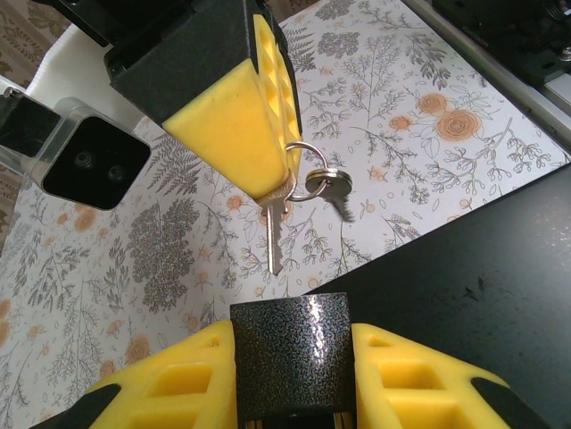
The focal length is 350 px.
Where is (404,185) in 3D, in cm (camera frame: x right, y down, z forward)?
(11.1, -2.8, 33.1)

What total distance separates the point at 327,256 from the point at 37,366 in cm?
36.0

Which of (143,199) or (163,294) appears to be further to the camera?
(143,199)

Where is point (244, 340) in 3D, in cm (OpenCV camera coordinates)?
(-1.1, 3.1, 8.6)

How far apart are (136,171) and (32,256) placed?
45.1cm

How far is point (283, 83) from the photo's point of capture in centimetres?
13.4

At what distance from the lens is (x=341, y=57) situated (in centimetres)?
46.0

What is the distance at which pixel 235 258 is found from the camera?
0.36 m

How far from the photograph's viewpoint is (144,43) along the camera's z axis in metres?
0.13

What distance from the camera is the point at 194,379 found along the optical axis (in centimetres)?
7.3

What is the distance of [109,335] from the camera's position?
379 mm

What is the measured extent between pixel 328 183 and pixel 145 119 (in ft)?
1.78

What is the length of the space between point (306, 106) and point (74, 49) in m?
0.32

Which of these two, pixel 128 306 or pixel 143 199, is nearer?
pixel 128 306

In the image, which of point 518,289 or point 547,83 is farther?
point 547,83

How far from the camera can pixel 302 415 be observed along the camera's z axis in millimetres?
78

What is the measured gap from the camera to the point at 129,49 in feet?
0.44
